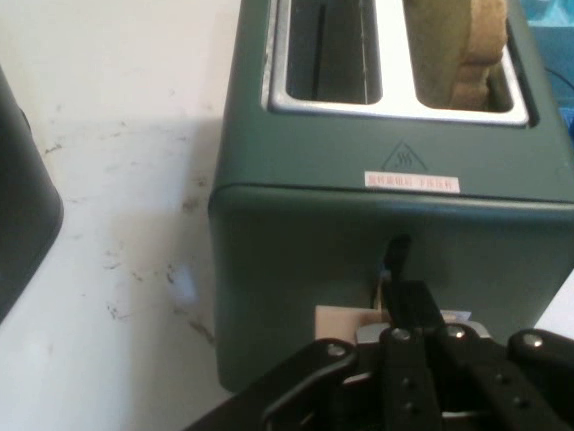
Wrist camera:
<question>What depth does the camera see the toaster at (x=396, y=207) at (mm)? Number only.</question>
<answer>190</answer>
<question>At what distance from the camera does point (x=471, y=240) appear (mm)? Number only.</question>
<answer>197</answer>
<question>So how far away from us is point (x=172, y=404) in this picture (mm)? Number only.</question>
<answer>302</answer>
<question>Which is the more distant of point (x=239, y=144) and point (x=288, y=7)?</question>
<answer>point (x=288, y=7)</answer>
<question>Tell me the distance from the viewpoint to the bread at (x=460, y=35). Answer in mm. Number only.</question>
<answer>234</answer>
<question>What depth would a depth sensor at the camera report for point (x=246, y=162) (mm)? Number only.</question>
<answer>196</answer>
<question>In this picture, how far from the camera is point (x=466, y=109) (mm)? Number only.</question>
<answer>241</answer>
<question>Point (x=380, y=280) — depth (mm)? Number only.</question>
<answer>214</answer>
